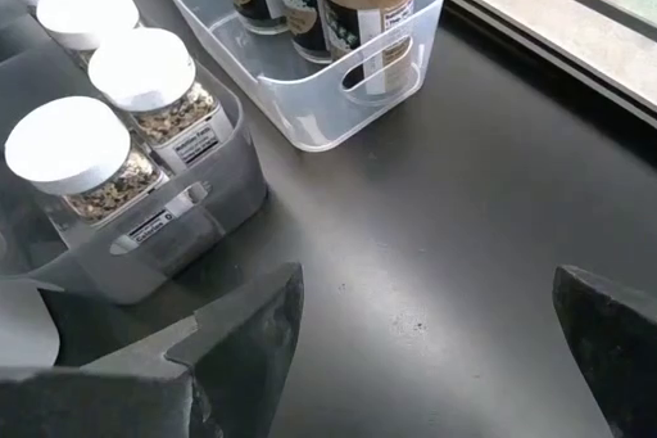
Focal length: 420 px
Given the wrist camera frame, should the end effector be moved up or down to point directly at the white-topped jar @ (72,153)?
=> In my own camera frame, to point at the white-topped jar @ (72,153) I have to go up.
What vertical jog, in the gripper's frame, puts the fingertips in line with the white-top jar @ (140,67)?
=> For the arm to point straight at the white-top jar @ (140,67), its up/down shift in the gripper's own frame is 4.9 cm up.
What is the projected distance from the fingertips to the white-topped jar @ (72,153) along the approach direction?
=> The forward distance from the fingertips along the gripper's axis to the white-topped jar @ (72,153) is 8.1 cm.
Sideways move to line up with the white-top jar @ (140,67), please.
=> To line the gripper up with the white-top jar @ (140,67), it needs to move 13.2 cm to the left.
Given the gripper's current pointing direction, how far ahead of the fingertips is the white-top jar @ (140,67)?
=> In the pointing direction, the distance still to close between the jaws and the white-top jar @ (140,67) is 11.8 cm.
